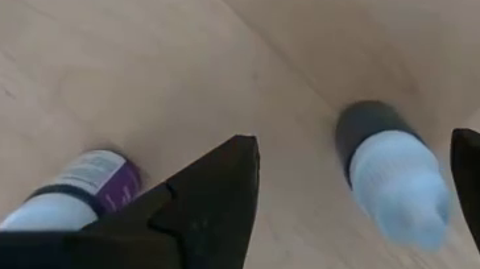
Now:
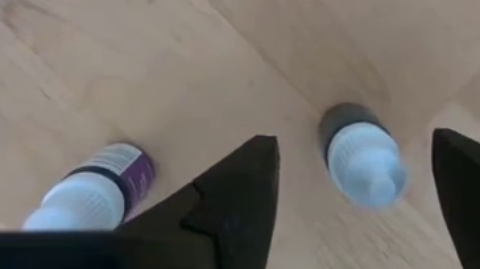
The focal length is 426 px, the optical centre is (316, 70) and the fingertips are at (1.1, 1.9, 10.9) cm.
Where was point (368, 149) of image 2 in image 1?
[408, 170]
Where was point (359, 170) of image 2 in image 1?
[398, 199]
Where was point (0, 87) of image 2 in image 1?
out of view
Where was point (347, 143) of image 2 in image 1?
[378, 158]
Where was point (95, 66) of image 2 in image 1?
[65, 58]
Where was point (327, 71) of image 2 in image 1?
[345, 63]
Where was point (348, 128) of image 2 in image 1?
[377, 138]
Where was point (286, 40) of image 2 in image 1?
[296, 25]
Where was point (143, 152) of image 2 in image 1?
[126, 160]
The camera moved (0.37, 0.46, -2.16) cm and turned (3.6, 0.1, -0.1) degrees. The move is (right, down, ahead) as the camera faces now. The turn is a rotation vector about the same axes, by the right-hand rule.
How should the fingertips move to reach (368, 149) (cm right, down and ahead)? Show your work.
Match in image 1: (408, 170)
Lens distortion: small
Corrected for the turn = (408, 170) rotated by (-3.6, -0.1, 0.1) degrees = (409, 199)
Shift in y = 199 - 149 = 50 px
Pixels from centre = 199 - 70 = 129 px
Depth = (focal length * move down - pixels from centre * move ahead) / shift = (426 * 0.46 - 129 * (-2.16)) / 50 = (195.96 - (-278.64)) / 50 = 474.6 / 50 = 9.5 cm
Right of the camera = (x - centre x) * depth / focal length = (368 - 316) * 9.5 / 426 = 1.2 cm
Down from the camera = (y - centre y) * depth / focal length = (149 - 70) * 9.5 / 426 = 1.8 cm
From the fingertips = (right, down, depth) - fingertips = (1.2, 1.8, 9.5) - (1.1, 1.9, 10.9) = (0.1, -0.1, -1.4) cm
Between the fingers? yes
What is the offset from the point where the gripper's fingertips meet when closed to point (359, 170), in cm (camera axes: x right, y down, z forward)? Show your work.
Match in image 1: (398, 199)
Lens distortion: small
Corrected for the turn = (398, 199) rotated by (-3.6, -0.1, 0.1) degrees = (399, 229)
Shift in y = 229 - 170 = 59 px
Pixels from centre = 229 - 70 = 159 px
Depth = (focal length * move down - pixels from centre * move ahead) / shift = (426 * 0.46 - 159 * (-2.16)) / 59 = (195.96 - (-343.44)) / 59 = 539.4 / 59 = 9.1 cm
Right of the camera = (x - centre x) * depth / focal length = (359 - 316) * 9.1 / 426 = 0.9 cm
Down from the camera = (y - centre y) * depth / focal length = (170 - 70) * 9.1 / 426 = 2.1 cm
From the fingertips = (right, down, depth) - fingertips = (0.9, 2.1, 9.1) - (1.1, 1.9, 10.9) = (-0.2, 0.2, -1.8) cm
Between the fingers? yes
